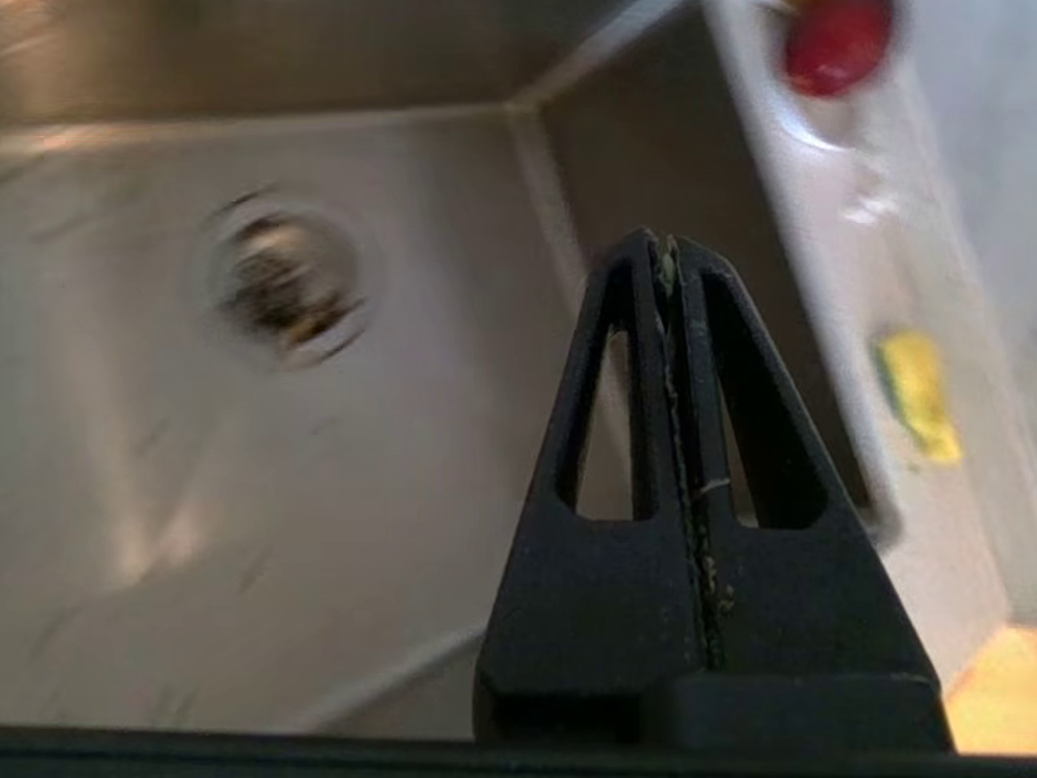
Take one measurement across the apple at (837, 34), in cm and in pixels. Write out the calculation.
Physical size ≈ 6.4 cm
Endpoints: (794, 20), (889, 51)
Size in pixels = √((889 - 794)² + (51 - 20)²) = 100 px
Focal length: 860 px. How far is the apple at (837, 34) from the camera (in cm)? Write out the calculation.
Depth = focal length · physical size / size in pixels = 860 · 6.4 / 100 = 55.0 cm
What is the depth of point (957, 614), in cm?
57.1
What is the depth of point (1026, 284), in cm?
58.3
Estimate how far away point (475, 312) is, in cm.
66.6
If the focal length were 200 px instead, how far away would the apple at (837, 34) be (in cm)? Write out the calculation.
Depth = focal length · physical size / size in pixels = 200 · 6.4 / 100 = 12.8 cm
